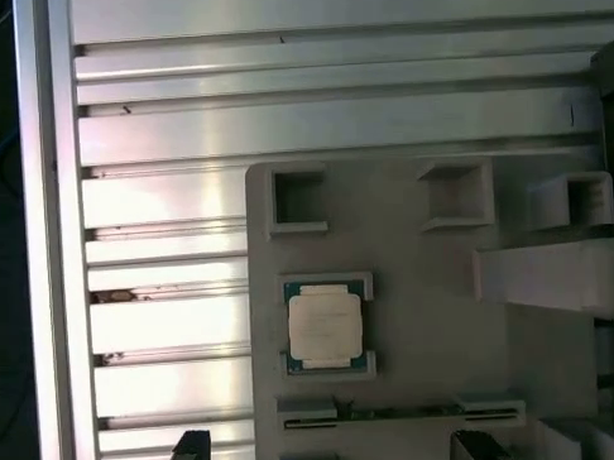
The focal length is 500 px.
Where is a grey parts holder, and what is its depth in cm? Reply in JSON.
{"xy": [444, 344], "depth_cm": 31.2}
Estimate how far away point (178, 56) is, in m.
0.32
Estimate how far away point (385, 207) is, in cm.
31.3
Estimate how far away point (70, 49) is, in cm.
32.0
